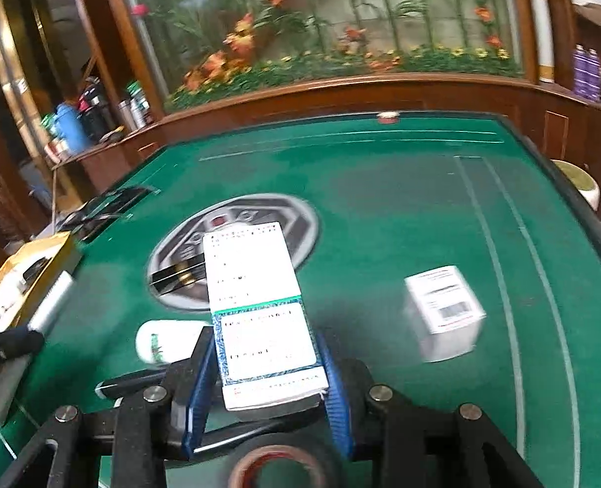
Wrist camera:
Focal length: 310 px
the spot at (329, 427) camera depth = 150 mm
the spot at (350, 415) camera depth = 71 mm
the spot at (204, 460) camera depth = 139 mm
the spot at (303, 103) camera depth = 1185 mm
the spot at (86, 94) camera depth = 1431 mm
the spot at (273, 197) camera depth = 372 mm
